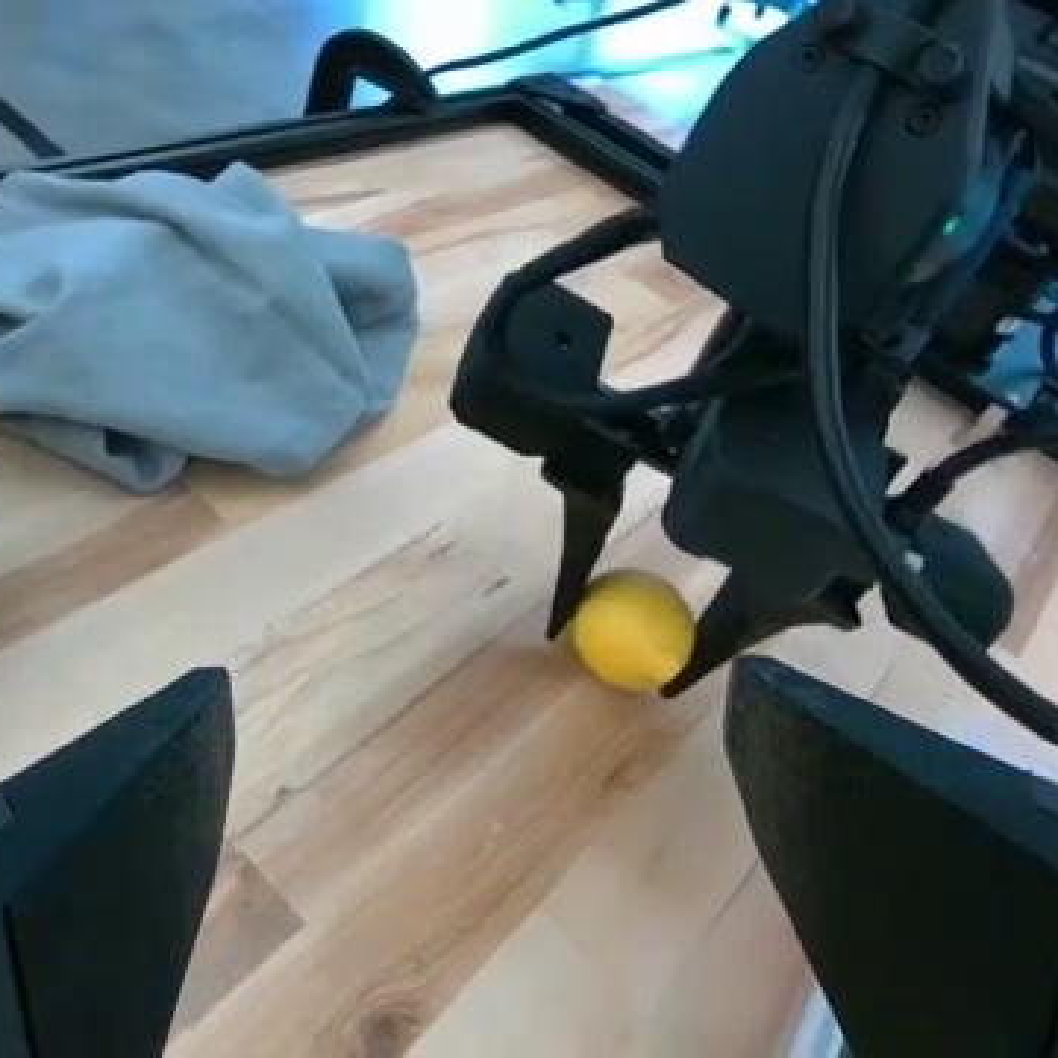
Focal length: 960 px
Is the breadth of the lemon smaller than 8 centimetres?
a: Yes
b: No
a
